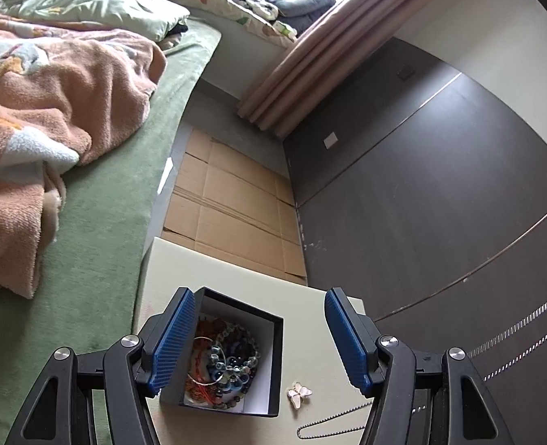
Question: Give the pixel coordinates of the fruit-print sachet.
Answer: fruit-print sachet not visible

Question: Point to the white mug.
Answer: no white mug visible

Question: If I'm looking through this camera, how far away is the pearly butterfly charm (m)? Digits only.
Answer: 0.284

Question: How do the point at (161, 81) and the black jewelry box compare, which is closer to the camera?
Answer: black jewelry box

